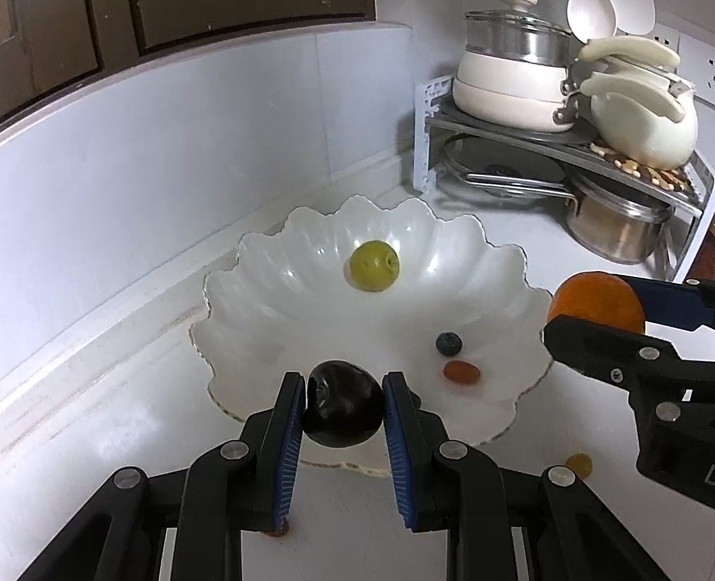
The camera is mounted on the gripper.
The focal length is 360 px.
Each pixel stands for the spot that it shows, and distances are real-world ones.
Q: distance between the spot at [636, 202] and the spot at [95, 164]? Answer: My estimate is 55.6 cm.
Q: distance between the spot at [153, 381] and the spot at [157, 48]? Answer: My estimate is 33.6 cm.
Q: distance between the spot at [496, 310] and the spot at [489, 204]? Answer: My estimate is 25.1 cm.
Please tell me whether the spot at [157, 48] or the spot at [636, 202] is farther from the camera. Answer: The spot at [636, 202] is further away.
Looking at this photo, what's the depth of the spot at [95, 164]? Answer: It's roughly 23.0 cm from the lens.
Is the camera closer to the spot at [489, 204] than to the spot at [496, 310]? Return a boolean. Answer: false
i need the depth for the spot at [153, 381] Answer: Roughly 29.7 cm.
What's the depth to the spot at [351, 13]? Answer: 41.3 cm, roughly.
